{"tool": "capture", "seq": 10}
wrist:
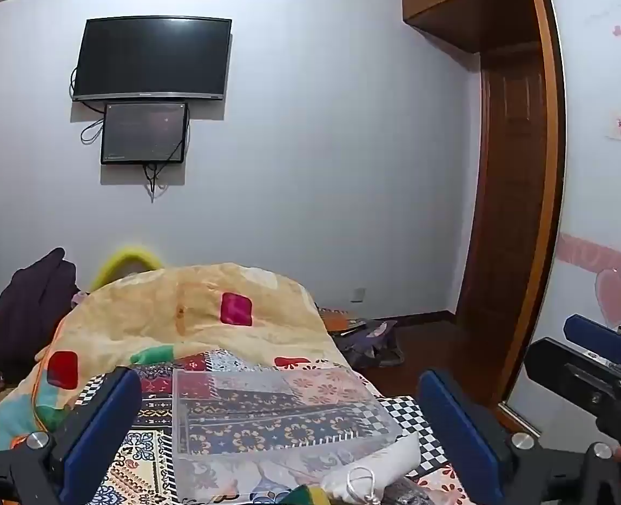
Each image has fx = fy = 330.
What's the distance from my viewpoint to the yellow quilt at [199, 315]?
0.780 m.

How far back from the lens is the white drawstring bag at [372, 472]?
0.254 m.

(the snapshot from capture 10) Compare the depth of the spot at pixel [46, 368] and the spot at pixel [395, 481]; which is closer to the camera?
The spot at pixel [395, 481].

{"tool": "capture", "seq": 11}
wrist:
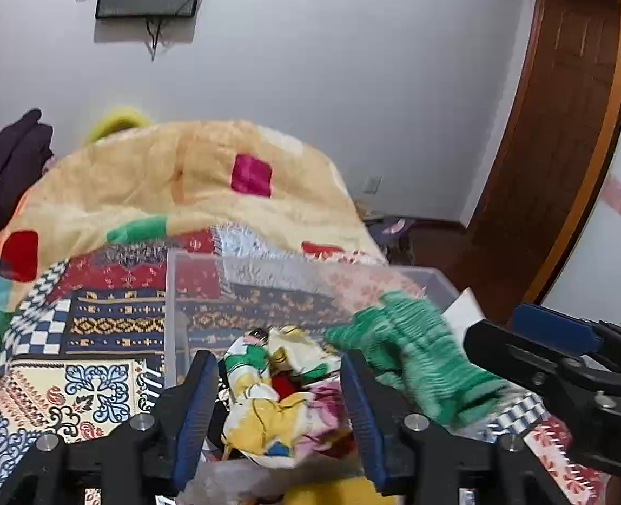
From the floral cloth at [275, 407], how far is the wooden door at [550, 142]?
2.076 m.

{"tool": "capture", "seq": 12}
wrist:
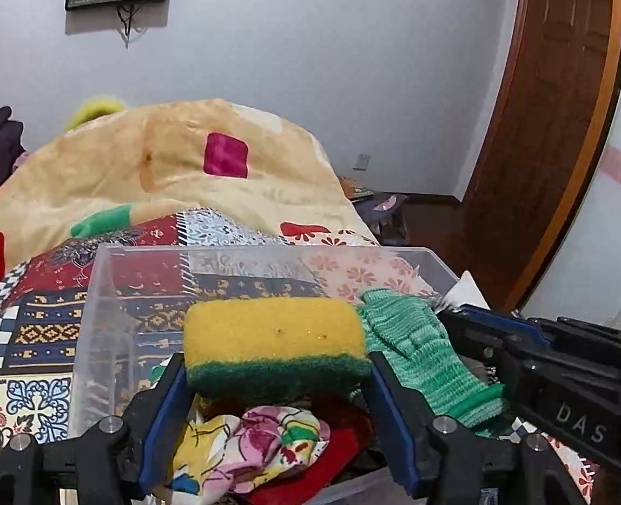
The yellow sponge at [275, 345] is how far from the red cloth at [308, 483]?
0.049 m.

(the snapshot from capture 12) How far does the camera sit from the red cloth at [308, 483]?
0.091 m.

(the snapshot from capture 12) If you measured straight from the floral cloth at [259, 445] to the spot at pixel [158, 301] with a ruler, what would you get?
0.155 m.

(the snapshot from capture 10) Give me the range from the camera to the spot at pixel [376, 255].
1.997 m.

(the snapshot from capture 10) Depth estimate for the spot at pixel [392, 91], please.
1.779 m.

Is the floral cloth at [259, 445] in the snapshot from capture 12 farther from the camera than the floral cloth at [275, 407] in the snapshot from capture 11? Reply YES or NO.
NO.

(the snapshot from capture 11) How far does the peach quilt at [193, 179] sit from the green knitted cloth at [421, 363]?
0.539 m.

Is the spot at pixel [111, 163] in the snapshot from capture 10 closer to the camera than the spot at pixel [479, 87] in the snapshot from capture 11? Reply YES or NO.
YES.

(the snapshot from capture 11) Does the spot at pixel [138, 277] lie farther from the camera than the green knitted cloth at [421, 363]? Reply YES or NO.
YES.

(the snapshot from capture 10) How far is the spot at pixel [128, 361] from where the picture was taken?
0.593 m.

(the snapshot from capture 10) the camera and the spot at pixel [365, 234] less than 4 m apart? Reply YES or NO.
YES.

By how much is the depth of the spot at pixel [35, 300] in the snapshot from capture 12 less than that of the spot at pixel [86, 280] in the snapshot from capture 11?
0.069 m.

